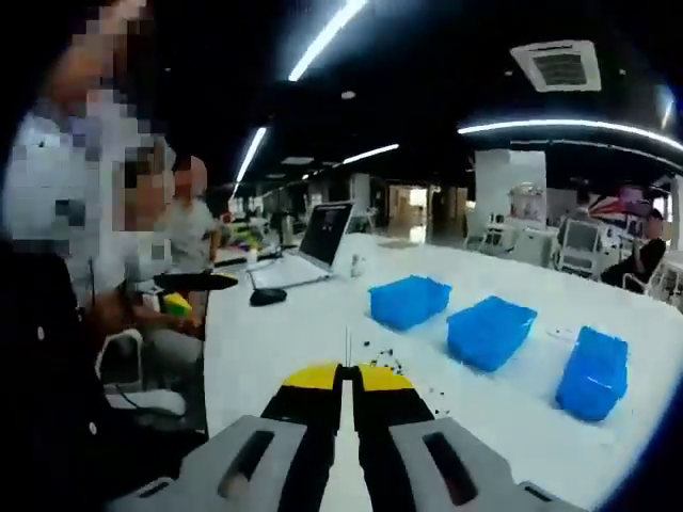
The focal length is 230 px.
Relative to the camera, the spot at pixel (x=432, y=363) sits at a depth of 12.1 inches.
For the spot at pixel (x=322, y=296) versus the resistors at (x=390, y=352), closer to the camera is the resistors at (x=390, y=352).
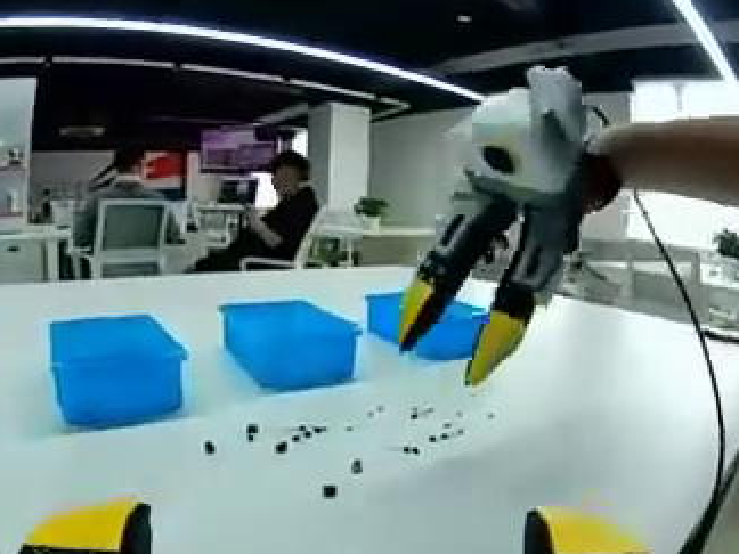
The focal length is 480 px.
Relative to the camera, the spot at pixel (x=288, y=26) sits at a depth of 144.9 inches.
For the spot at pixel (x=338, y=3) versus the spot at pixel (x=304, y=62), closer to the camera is the spot at pixel (x=338, y=3).
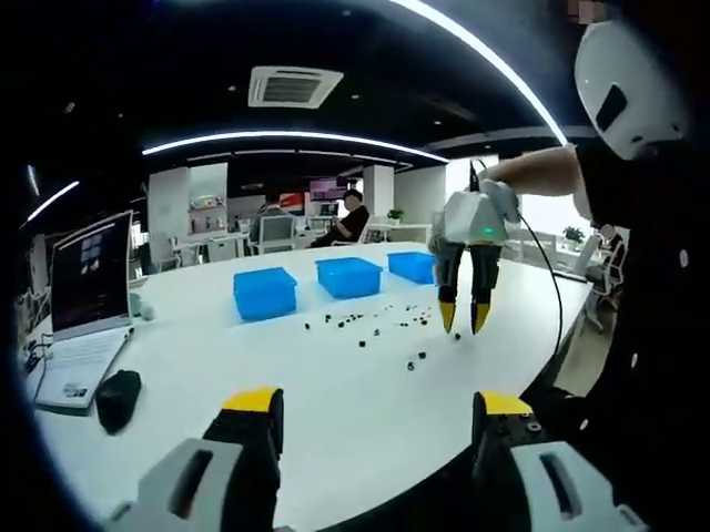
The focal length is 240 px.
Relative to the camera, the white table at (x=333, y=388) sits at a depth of 8.8 inches.
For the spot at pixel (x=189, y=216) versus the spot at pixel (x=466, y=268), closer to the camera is the spot at pixel (x=466, y=268).
